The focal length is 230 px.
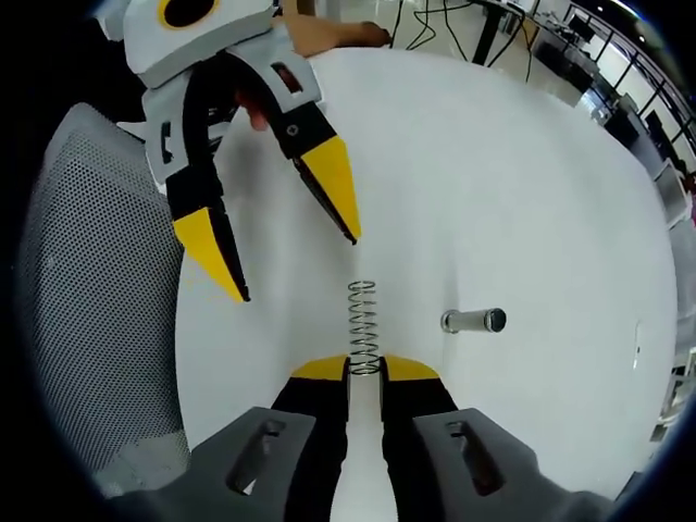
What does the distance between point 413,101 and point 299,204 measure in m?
0.17

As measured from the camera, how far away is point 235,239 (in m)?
0.16

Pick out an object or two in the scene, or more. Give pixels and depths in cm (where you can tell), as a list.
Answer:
- short metal pin (473, 320): 10.5 cm
- spring (364, 320)

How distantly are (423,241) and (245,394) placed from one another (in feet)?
0.57

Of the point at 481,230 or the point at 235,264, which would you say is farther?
the point at 481,230

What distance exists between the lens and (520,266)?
155 millimetres

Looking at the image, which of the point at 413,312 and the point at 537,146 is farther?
the point at 537,146

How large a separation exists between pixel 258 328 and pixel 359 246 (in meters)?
0.09

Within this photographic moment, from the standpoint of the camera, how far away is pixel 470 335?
0.14m

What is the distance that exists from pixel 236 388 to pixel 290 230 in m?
0.13

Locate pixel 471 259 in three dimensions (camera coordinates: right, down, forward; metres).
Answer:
(0.086, 0.001, 0.157)

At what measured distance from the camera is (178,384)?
5.15 inches

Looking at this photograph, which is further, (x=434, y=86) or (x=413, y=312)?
(x=434, y=86)

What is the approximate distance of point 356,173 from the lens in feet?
0.59

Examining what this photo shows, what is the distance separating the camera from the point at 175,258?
171 mm

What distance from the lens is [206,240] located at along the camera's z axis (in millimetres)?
87

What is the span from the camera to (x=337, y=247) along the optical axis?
161mm

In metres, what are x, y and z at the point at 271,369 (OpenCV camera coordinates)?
(-0.058, 0.076, 0.138)
